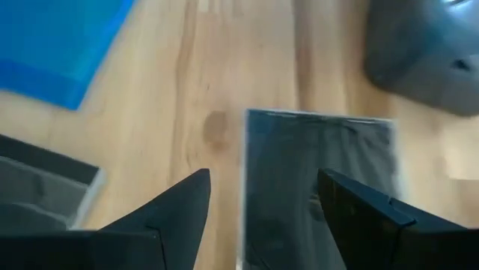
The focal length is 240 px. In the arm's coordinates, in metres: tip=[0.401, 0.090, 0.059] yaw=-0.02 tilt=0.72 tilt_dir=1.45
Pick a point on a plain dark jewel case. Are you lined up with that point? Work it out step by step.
Plain dark jewel case: pixel (284, 180)
Where the gripper would land if lowered straight down: (251, 194)
Gap right in the picture ≈ 0.024 m
Gap up in the picture ≈ 0.010 m
Picture right, in the arm's axes = (cos(yaw), sin(yaw)) = (cos(-0.02), sin(-0.02)) = (1.000, -0.020)
Picture up, in the arm's axes = (-sin(yaw), cos(yaw)) = (0.020, 1.000)
Move = gap right * picture right + gap up * picture up = 0.024 * (1.000, -0.020) + 0.010 * (0.020, 1.000) = (0.024, 0.010) m
Target = tip + move = (0.401, 0.090) + (0.024, 0.010) = (0.425, 0.100) m
Length of the move = sqrt(0.024^2 + 0.010^2) = 0.026 m
Lined up (within 0.02 m)? 0.026 >= 0.02, so no
